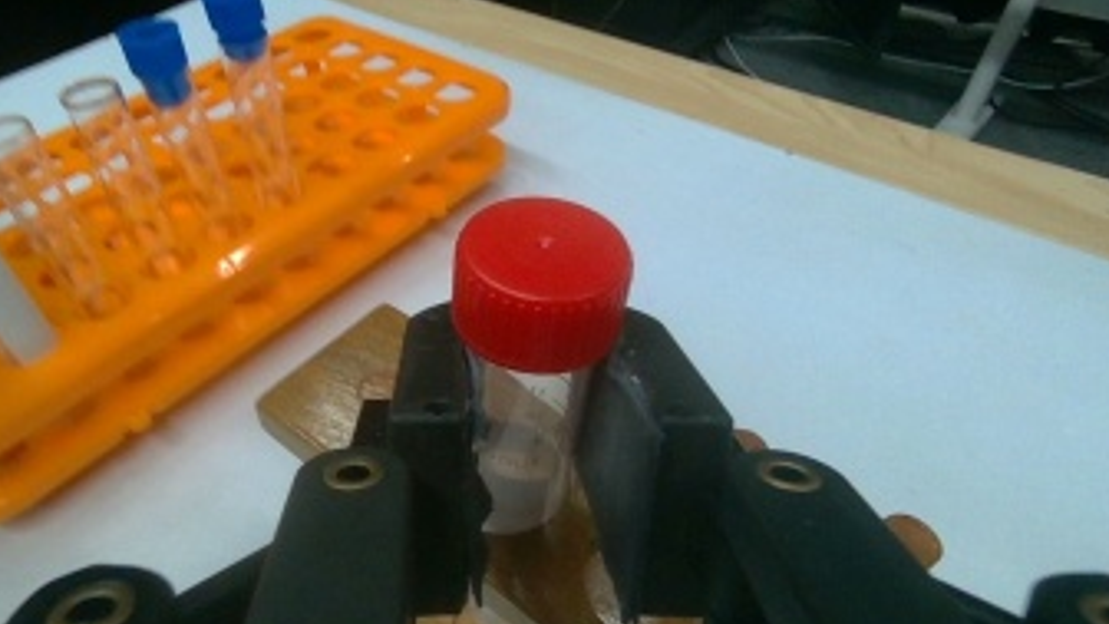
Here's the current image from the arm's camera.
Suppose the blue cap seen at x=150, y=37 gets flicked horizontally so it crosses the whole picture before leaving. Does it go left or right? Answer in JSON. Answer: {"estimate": "right"}
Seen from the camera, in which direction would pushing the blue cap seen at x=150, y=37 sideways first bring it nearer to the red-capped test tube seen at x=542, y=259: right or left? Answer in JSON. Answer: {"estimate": "right"}
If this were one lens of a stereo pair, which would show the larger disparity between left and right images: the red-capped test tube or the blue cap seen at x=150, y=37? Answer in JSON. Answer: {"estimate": "the red-capped test tube"}
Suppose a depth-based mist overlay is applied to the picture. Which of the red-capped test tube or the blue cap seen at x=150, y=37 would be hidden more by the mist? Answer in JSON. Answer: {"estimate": "the blue cap"}
